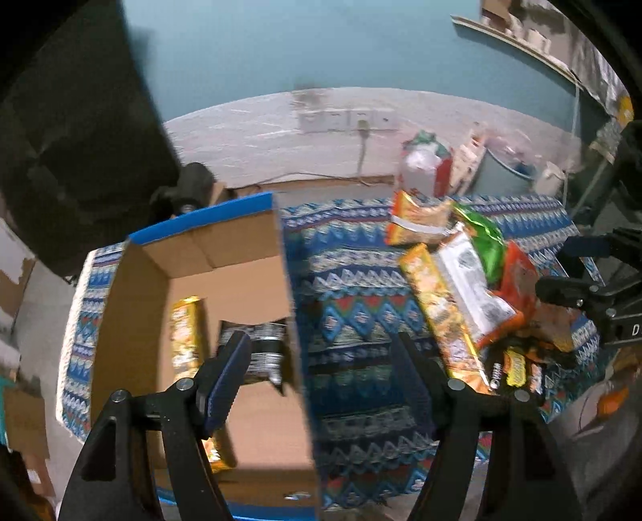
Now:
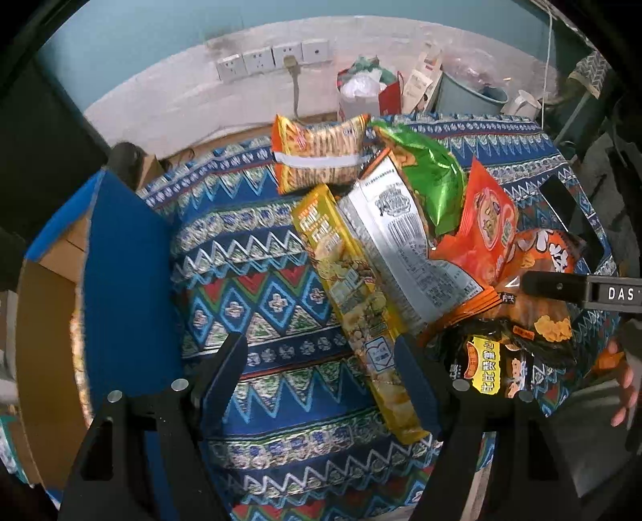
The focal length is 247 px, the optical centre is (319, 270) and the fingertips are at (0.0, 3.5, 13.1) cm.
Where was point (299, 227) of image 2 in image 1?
[405, 268]
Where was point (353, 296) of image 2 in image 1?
[442, 314]
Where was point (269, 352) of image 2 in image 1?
[384, 349]
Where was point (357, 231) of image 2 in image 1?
[443, 275]
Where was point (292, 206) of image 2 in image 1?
[397, 255]
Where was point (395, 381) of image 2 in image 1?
[466, 367]
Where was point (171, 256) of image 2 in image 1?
[299, 274]
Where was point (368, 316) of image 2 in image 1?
[451, 326]
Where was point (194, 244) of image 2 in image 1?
[324, 268]
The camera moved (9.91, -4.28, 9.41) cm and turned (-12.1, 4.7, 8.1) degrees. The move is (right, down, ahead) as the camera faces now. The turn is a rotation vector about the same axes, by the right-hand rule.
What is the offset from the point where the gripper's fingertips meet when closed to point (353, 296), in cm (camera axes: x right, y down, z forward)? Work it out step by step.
Match in image 1: (442, 314)
Lens distortion: too large to triangulate
Estimated depth ≈ 17.7 cm
Right of the camera = (x − centre x) × depth ÷ focal length = (353 − 319) × 17.7 ÷ 247 = 2.4 cm
Down from the camera = (y − centre y) × depth ÷ focal length = (296 − 270) × 17.7 ÷ 247 = 1.9 cm
Offset = (right, down, depth) − fingertips = (2.4, 1.9, 17.7) − (0.0, 3.5, 13.1) = (2.4, -1.6, 4.6) cm
Between the fingers? no
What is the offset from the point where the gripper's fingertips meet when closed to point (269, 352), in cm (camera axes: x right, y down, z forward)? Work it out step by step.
Match in image 1: (384, 349)
Lens distortion: too large to triangulate
Estimated depth ≈ 18.6 cm
Right of the camera ≈ -4.0 cm
Down from the camera ≈ 6.6 cm
Offset = (right, down, depth) − fingertips = (-4.0, 6.6, 18.6) − (0.0, 3.5, 13.1) = (-4.0, 3.1, 5.5) cm
Between the fingers? no
